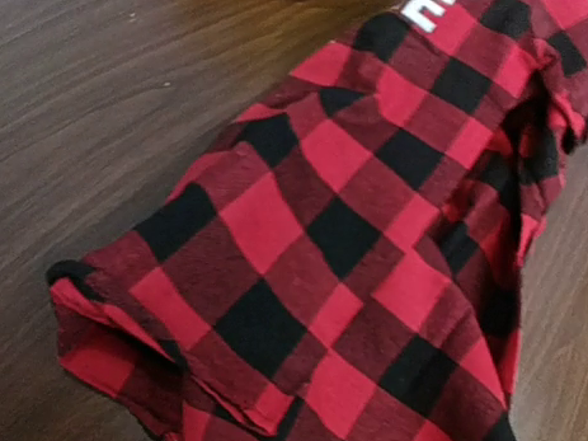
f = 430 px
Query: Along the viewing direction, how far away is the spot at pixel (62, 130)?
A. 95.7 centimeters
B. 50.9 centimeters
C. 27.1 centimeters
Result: C
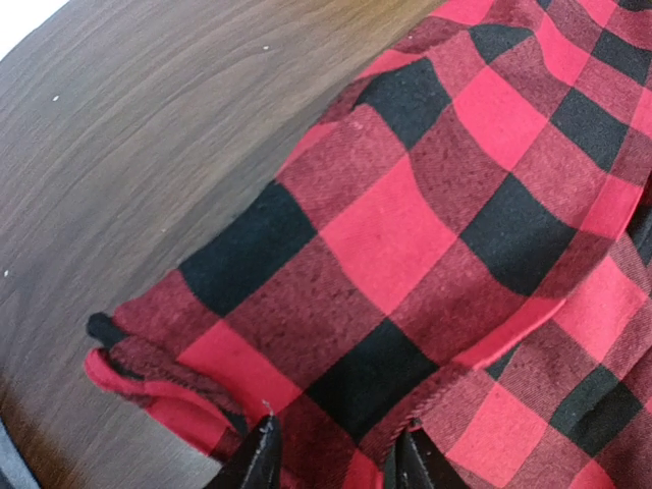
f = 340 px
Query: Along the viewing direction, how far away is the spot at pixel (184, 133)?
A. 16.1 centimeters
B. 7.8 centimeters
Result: A
